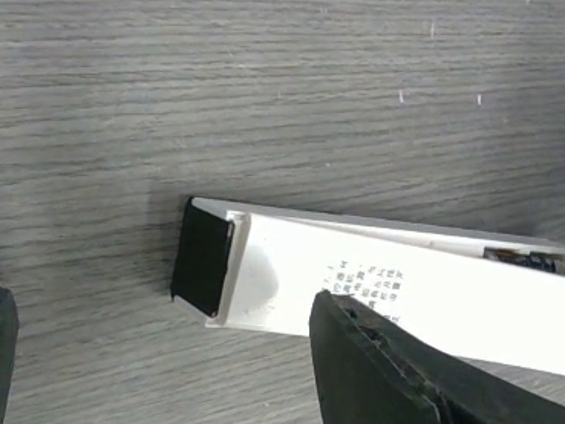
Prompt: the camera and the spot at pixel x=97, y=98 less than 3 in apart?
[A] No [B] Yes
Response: [A] No

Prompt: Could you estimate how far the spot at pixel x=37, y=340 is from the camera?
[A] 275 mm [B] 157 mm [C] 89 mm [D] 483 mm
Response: [B] 157 mm

